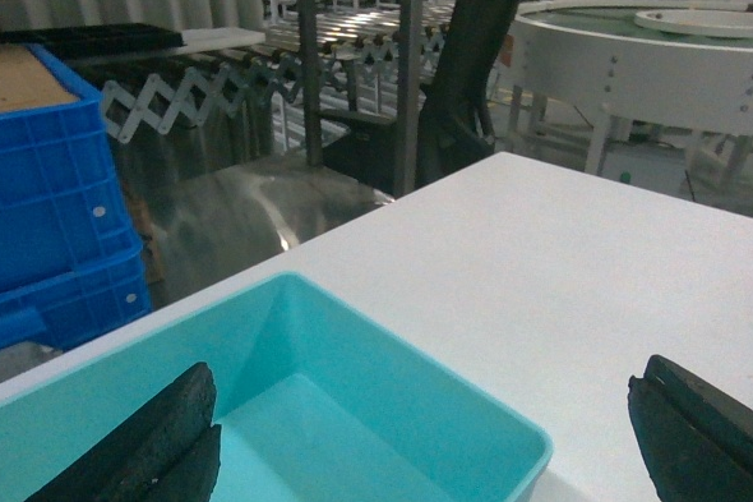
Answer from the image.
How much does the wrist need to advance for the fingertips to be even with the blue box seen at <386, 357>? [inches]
7.3
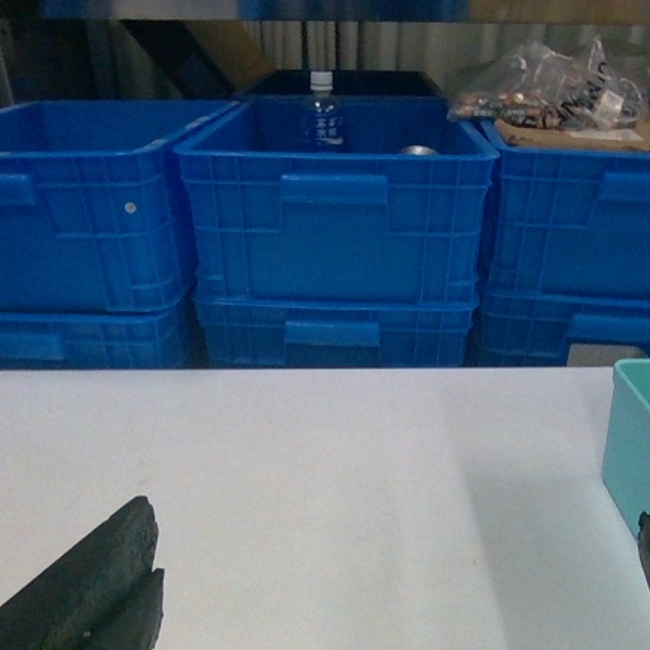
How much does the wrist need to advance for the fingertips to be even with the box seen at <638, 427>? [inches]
9.8
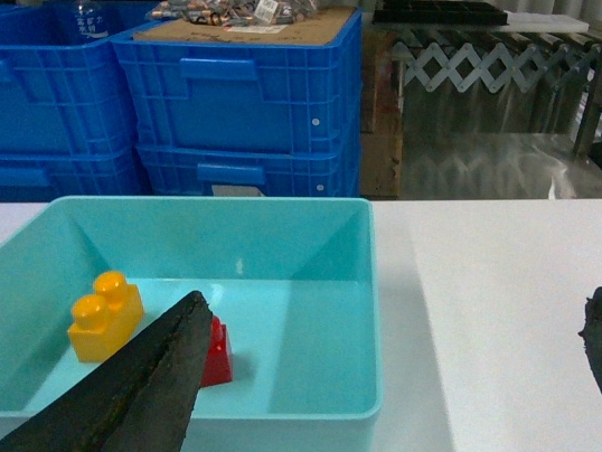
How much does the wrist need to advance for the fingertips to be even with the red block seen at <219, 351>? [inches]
6.5
